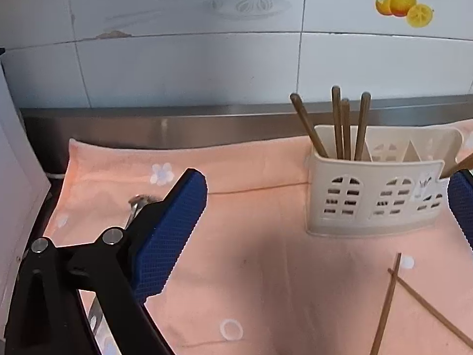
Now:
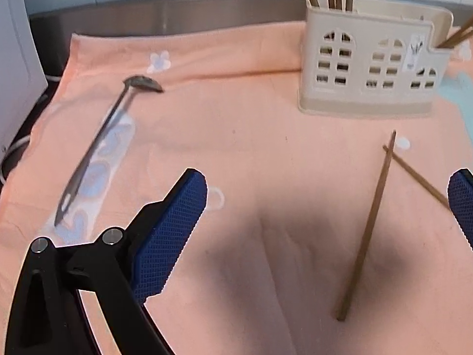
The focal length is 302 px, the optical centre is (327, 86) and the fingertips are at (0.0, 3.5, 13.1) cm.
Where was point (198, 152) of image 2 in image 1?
[210, 283]
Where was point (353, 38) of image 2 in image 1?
[361, 182]
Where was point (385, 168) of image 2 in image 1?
[389, 293]
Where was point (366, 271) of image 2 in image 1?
out of view
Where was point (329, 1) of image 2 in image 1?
[337, 150]
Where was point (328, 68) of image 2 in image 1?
[336, 203]
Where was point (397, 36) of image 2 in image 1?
[406, 176]
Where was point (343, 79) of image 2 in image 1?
[351, 211]
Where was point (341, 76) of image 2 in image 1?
[348, 209]
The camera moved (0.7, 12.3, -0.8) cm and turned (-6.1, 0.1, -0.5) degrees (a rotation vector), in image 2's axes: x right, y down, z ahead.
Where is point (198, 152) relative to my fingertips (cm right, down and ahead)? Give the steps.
Match in image 1: (210, 283)
Lens distortion: too large to triangulate
Depth by eye: about 30.6 cm
Right of the camera: about -14.2 cm
Down from the camera: about 7.2 cm
Offset = (right, down, depth) - fingertips = (-14.2, 7.2, 30.6) - (0.0, 3.5, 13.1) = (-14.2, 3.7, 17.5) cm
Would the fingertips close on that exact spot? no
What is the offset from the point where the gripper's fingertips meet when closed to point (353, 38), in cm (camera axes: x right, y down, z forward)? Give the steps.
Match in image 1: (361, 182)
Lens distortion: small
Without the rotation = (361, 182) rotated by (6.1, -0.1, 0.5) degrees = (359, 148)
Parallax in y = 148 - 38 = 110 px
Pixels from centre = 148 - 86 = 62 px
Depth = (focal length * move down - pixels from centre * move ahead) / parallax = (302 * 12.3 - 62 * (-0.8)) / 110 = (3714.6 - (-49.6)) / 110 = 3764.2 / 110 = 34.2 cm
Right of the camera = (x - centre x) * depth / focal length = (353 - 327) * 34.2 / 302 = 2.9 cm
Down from the camera = (y - centre y) * depth / focal length = (38 - 86) * 34.2 / 302 = -5.4 cm
Offset = (right, down, depth) - fingertips = (2.9, -5.4, 34.2) - (0.0, 3.5, 13.1) = (2.9, -8.9, 21.1) cm
Would the fingertips close on that exact spot? no
